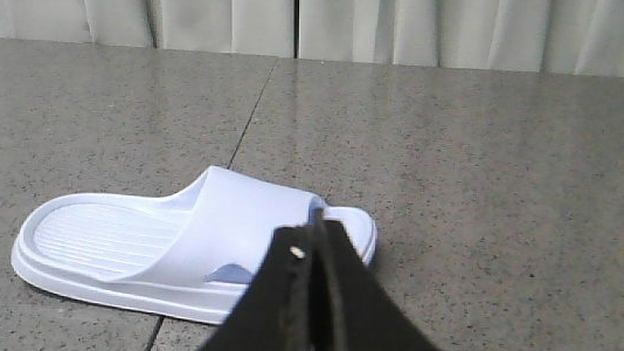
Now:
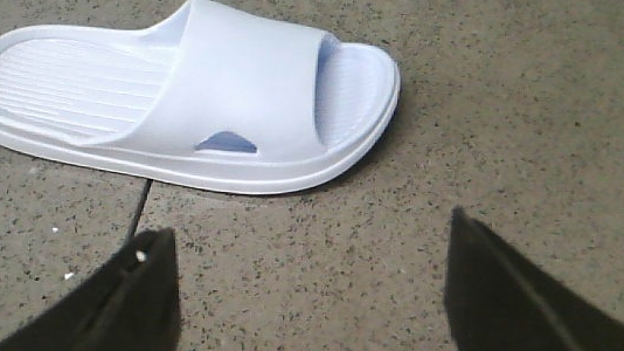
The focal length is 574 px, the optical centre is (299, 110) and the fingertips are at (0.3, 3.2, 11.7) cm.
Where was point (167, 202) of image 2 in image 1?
[176, 335]
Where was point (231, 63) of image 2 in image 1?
[239, 210]
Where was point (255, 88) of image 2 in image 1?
[258, 228]
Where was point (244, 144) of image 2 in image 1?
[247, 277]
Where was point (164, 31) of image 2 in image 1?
[183, 197]
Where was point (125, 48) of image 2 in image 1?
[150, 211]
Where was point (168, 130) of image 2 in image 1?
[185, 261]
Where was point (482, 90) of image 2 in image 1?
[449, 250]
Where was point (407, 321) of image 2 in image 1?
out of view
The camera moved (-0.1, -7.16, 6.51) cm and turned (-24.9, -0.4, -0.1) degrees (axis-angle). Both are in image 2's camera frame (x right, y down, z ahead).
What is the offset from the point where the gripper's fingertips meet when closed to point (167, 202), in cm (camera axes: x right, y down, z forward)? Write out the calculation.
Same point in image 1: (176, 335)
Lens distortion: small
Without the rotation = (176, 335) rotated by (24.9, 0.4, 0.1) degrees = (188, 75)
Disparity in y = 75 - 202 = -127 px
Pixels from centre = 75 - 110 = -35 px
Depth = (focal length * move down - pixels from centre * move ahead) / disparity = (574 * (-7.16) - (-35) * 6.51) / (-127) = (-4109.84 - (-227.85)) / (-127) = -3881.99 / (-127) = 30.6 cm
Right of the camera = (x - centre x) * depth / focal length = (167 - 299) * 30.6 / 574 = -7.0 cm
Down from the camera = (y - centre y) * depth / focal length = (202 - 110) * 30.6 / 574 = 4.9 cm
From the fingertips = (right, down, depth) - fingertips = (-7.0, 4.9, 30.6) - (0.3, 3.2, 11.7) = (-7.3, 1.7, 18.9) cm
Between the fingers? no
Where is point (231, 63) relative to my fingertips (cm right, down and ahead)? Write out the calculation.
Same point in image 1: (239, 210)
Lens distortion: small
Without the rotation = (239, 210) rotated by (24.9, 0.4, 0.1) degrees = (242, -44)
Disparity in y = -44 - 63 = -107 px
Pixels from centre = -44 - 110 = -154 px
Depth = (focal length * move down - pixels from centre * move ahead) / disparity = (574 * (-7.16) - (-154) * 6.51) / (-107) = (-4109.84 - (-1002.54)) / (-107) = -3107.3 / (-107) = 29.0 cm
Right of the camera = (x - centre x) * depth / focal length = (231 - 299) * 29.0 / 574 = -3.4 cm
Down from the camera = (y - centre y) * depth / focal length = (63 - 110) * 29.0 / 574 = -2.4 cm
From the fingertips = (right, down, depth) - fingertips = (-3.4, -2.4, 29.0) - (0.3, 3.2, 11.7) = (-3.7, -5.6, 17.3) cm
Between the fingers? no
